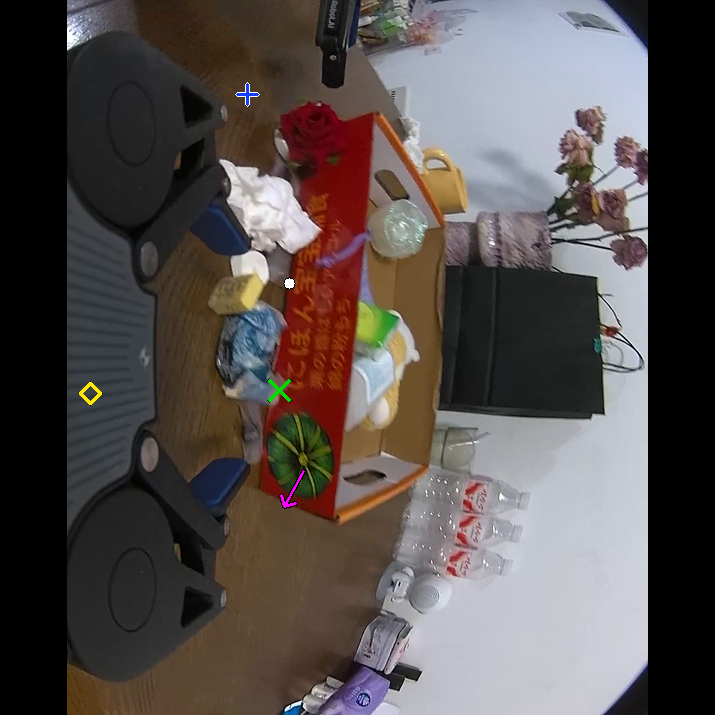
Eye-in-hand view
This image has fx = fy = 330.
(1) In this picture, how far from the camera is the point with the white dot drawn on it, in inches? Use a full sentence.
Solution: The point with the white dot drawn on it lies at roughly 10.0 inches from the camera.
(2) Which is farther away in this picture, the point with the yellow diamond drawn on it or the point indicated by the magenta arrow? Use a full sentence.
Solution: Between the point with the yellow diamond drawn on it and the point indicated by the magenta arrow, the more distant from the lens is the point indicated by the magenta arrow.
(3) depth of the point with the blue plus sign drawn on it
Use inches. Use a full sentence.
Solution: The estimated depth of the point with the blue plus sign drawn on it from the camera is 7.8 inches.
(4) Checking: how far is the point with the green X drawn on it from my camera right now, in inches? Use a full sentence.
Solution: The point with the green X drawn on it has a depth from the camera of 9.4 inches.
